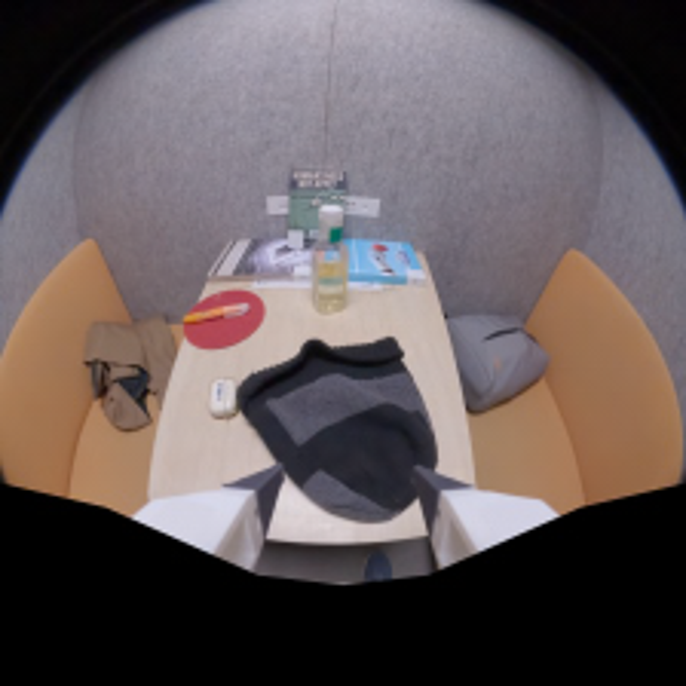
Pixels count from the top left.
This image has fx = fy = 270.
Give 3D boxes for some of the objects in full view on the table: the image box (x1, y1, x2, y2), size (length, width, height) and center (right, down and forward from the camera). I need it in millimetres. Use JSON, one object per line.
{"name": "black and gray beanie", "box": [239, 337, 438, 521], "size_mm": [246, 233, 45], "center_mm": [20, 97, 338]}
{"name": "white earbud case", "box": [208, 380, 239, 420], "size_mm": [52, 40, 22], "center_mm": [-169, 84, 355]}

